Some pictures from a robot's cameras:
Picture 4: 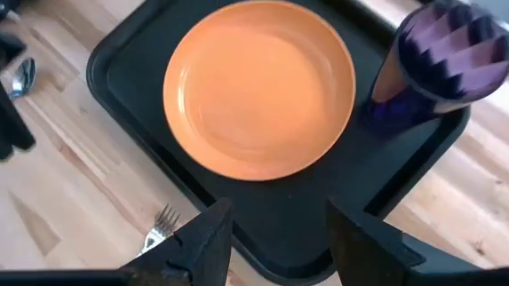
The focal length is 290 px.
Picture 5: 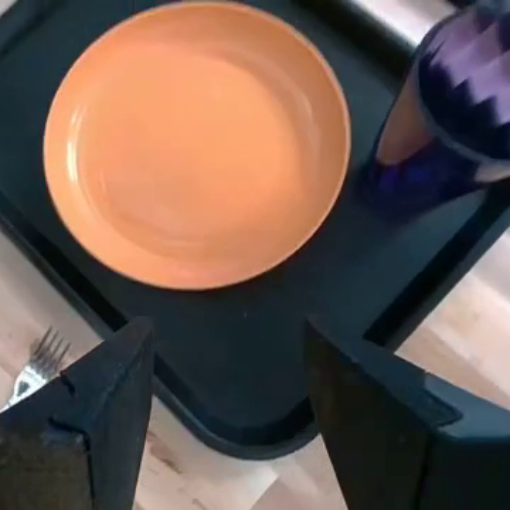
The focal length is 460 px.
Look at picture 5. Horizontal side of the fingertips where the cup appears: right
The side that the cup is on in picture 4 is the right.
